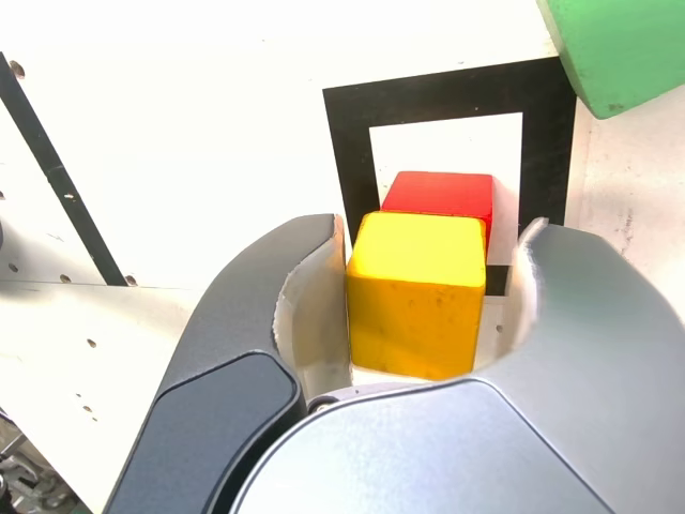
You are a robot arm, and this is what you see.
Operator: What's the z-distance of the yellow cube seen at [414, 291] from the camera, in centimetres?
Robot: Approx. 11.4 centimetres.
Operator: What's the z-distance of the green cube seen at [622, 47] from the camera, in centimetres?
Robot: Approx. 10.8 centimetres.
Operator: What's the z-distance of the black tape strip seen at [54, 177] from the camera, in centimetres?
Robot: Approx. 25.4 centimetres.
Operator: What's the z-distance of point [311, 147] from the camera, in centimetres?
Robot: Approx. 19.3 centimetres.
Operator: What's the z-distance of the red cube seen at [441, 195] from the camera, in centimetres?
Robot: Approx. 16.2 centimetres.
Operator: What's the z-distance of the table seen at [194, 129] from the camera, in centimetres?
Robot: Approx. 20.7 centimetres.
